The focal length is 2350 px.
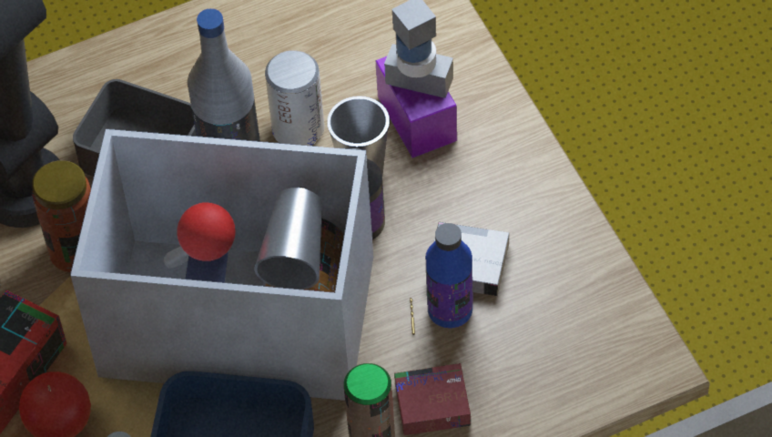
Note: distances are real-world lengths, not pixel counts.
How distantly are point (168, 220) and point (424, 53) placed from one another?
366 mm

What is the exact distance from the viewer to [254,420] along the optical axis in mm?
2717

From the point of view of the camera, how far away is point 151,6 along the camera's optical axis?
427.2 cm

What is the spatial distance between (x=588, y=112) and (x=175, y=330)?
160.0 centimetres

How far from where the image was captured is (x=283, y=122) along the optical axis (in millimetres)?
2891

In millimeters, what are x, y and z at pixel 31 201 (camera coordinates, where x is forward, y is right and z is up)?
(2863, -432, 21)

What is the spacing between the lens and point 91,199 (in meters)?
2.634

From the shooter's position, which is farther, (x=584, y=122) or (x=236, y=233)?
(x=584, y=122)

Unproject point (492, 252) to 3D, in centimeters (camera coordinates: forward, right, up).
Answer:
(280.7, 12.7, -4.1)

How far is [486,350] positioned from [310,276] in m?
0.245

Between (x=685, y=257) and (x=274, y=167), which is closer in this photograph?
(x=274, y=167)

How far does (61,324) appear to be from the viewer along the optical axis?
108.30 inches

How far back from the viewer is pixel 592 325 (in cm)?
277.6

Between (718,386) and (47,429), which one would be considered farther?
(718,386)

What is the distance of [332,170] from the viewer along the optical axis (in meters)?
2.686

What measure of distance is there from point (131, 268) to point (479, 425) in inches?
18.55

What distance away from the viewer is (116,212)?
2.744 meters
